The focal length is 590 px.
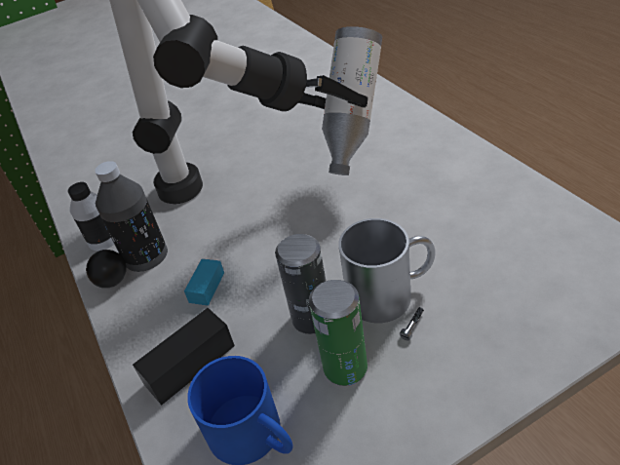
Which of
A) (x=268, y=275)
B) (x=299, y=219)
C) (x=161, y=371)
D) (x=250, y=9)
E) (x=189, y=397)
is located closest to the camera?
(x=189, y=397)

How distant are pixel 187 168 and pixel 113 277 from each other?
0.798 ft

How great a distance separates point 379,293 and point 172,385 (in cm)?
27.3

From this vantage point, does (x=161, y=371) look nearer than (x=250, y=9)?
Yes

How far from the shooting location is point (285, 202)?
0.96 m

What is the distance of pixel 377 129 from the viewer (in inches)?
42.13

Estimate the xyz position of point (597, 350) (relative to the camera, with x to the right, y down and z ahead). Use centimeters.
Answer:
(32.7, 13.4, 69.2)

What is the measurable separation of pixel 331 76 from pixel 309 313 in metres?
0.34

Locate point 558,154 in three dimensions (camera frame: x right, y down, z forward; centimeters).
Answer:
(95.3, -30.0, 230.9)

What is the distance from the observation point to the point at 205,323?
73.9cm

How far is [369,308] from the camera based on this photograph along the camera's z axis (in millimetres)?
743

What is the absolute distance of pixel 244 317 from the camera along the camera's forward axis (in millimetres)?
796

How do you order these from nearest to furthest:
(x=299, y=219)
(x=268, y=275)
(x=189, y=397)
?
1. (x=189, y=397)
2. (x=268, y=275)
3. (x=299, y=219)

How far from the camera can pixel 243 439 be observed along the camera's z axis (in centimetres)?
61.3

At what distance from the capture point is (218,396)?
27.02 inches

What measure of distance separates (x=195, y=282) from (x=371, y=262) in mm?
245

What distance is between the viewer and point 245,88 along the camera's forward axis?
73.0 cm

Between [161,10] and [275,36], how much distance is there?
779 millimetres

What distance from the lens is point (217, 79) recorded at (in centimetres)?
71.2

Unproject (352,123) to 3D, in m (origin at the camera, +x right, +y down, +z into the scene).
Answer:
(0.059, -0.153, 0.829)

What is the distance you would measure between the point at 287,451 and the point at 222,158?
23.56 inches

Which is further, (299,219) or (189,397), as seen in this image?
(299,219)
